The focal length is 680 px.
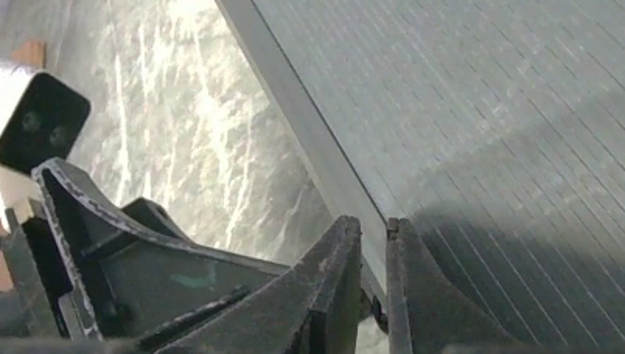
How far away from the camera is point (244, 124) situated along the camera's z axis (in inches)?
15.39

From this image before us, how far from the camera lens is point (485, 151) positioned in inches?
5.54

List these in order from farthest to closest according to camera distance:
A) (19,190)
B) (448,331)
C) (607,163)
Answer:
(19,190), (607,163), (448,331)

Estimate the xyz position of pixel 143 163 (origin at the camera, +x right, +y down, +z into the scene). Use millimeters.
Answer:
(-114, -10, 482)

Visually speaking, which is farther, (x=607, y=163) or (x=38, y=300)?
(x=38, y=300)

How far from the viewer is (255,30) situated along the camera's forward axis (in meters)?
0.209

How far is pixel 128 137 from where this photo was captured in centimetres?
50.6

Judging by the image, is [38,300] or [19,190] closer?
[38,300]

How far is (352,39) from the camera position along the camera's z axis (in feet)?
0.575

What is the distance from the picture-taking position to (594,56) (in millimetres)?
124

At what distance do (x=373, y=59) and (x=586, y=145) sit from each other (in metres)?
0.063

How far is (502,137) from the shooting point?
0.452 feet

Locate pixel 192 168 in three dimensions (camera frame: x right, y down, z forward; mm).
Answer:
(-73, -6, 432)

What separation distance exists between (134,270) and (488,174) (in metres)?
0.158

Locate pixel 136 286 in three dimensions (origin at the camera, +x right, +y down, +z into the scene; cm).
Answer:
(-6.2, 3.9, 25.5)

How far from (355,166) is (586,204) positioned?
63 millimetres

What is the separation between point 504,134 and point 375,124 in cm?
3.7

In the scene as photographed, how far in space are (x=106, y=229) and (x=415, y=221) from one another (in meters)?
0.144

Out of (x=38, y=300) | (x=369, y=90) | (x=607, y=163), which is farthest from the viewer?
(x=38, y=300)

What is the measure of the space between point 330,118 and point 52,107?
164 mm

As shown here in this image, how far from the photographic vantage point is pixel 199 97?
1.420 feet

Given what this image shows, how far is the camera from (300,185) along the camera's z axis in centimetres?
34.7

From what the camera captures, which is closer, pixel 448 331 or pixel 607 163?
pixel 448 331
